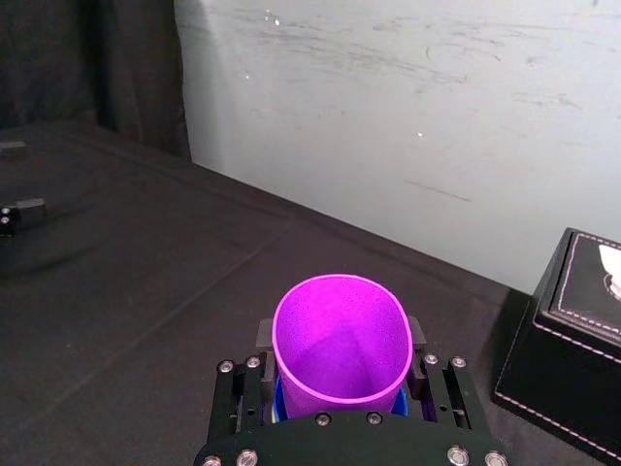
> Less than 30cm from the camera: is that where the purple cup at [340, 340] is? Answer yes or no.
yes
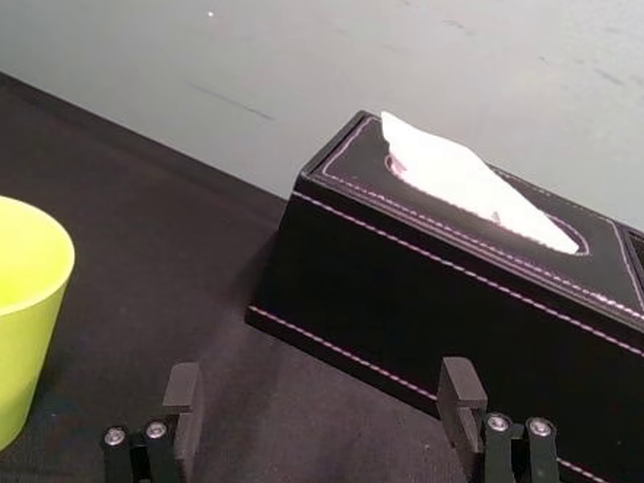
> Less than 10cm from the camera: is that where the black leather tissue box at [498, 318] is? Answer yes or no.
no
